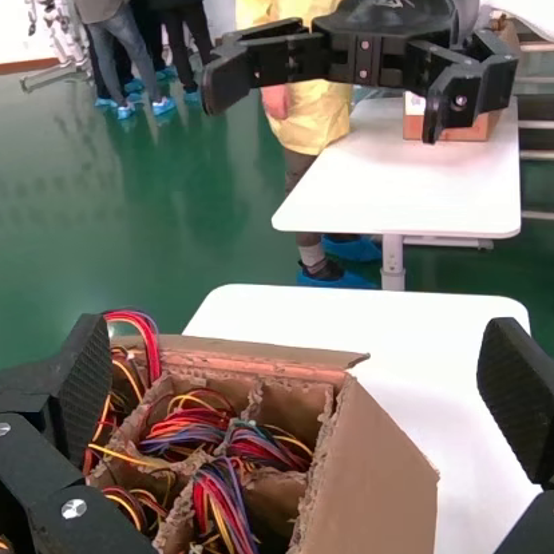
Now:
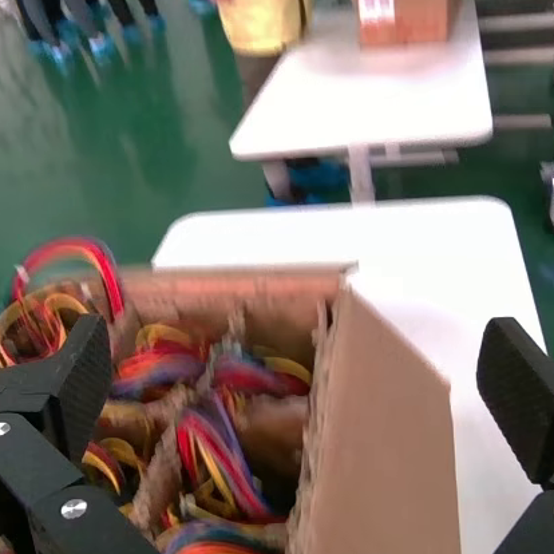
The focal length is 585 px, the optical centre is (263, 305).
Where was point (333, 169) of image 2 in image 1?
[370, 246]
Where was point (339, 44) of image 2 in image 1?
[384, 134]
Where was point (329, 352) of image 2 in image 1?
[330, 435]
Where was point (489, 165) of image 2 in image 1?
[524, 255]
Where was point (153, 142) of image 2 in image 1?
[201, 201]
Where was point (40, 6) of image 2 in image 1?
[113, 67]
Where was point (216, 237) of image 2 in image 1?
[248, 307]
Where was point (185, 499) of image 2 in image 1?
[194, 548]
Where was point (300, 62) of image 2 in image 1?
[344, 149]
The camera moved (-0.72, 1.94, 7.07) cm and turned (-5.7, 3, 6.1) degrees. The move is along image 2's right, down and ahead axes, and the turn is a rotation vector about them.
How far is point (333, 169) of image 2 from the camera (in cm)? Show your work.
Same point in image 1: (370, 246)
Lens distortion: small
Corrected for the turn = (370, 246) rotated by (5.7, -3, -6.1) degrees = (330, 178)
Shift in y = 178 - 169 = 9 px, too small to triangulate
Depth ≈ 220.4 cm
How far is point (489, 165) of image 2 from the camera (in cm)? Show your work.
Same point in image 1: (524, 255)
Lens distortion: small
Corrected for the turn = (524, 255) rotated by (5.7, -3, -6.1) degrees = (482, 172)
Shift in x = 482 - 489 = -7 px, too small to triangulate
Depth ≈ 234.9 cm
